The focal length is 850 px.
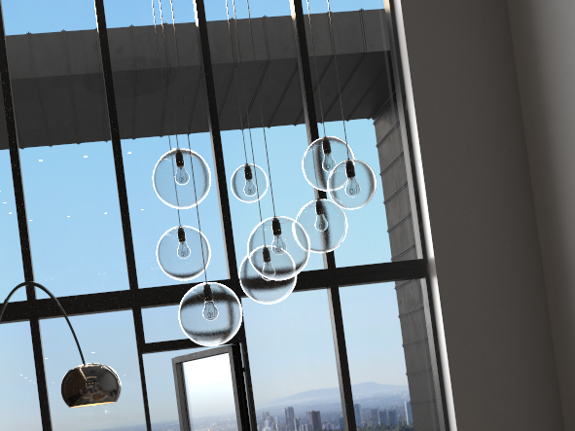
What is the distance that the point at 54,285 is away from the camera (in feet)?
23.3

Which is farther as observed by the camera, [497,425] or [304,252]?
[497,425]

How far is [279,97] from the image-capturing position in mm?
7889

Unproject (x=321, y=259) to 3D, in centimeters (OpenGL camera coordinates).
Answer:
(30, -38, -760)

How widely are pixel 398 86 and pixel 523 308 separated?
2.25 meters

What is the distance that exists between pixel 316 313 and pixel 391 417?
3.69 ft

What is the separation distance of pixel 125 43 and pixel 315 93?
67.5 inches

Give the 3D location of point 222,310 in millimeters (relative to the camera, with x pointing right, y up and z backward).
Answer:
(-233, -339, -3080)

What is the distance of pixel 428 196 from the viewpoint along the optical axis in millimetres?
7639

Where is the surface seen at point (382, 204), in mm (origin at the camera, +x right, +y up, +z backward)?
(836, 77, -7830)

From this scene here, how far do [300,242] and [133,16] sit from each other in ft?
16.8

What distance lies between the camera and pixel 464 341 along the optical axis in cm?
738

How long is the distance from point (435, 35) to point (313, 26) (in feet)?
3.46

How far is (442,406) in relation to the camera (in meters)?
7.38

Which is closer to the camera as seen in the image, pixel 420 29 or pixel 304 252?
pixel 304 252

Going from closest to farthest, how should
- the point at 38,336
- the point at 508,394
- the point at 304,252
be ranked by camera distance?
the point at 304,252, the point at 38,336, the point at 508,394

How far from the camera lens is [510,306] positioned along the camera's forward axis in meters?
7.54

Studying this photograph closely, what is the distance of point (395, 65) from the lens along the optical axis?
26.6 ft

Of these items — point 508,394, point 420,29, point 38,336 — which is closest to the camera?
point 38,336

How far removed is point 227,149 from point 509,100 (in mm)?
2492

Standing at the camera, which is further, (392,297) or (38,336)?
(392,297)

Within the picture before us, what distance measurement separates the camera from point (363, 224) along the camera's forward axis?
305 inches

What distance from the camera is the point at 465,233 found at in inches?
300
